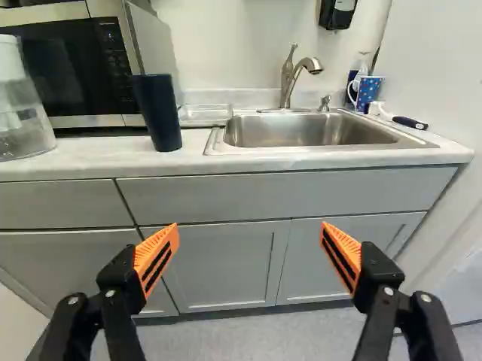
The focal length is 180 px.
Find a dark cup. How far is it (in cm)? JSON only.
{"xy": [153, 89], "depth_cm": 37.7}
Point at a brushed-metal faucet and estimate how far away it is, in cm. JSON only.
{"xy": [312, 64], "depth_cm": 60.4}
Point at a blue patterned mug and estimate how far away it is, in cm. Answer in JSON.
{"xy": [369, 86], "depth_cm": 76.4}
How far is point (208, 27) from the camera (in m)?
0.749
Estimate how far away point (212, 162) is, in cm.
42.4
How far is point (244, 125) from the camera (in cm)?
82.8
